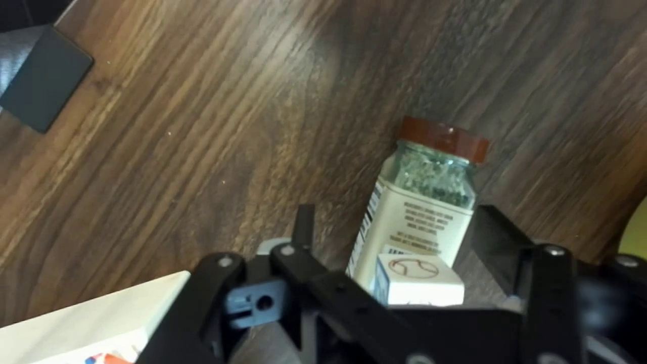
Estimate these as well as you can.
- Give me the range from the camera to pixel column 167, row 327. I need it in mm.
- I'd estimate 86 millimeters.
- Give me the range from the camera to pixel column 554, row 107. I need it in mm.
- I'd estimate 207 millimeters.
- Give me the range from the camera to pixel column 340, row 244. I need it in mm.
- I'd estimate 217 millimeters.
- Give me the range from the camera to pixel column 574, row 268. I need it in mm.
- I'd estimate 110 millimeters.
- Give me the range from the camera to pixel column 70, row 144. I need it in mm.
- I'd estimate 200 millimeters.
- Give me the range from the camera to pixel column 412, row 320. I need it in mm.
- I'd estimate 89 millimeters.
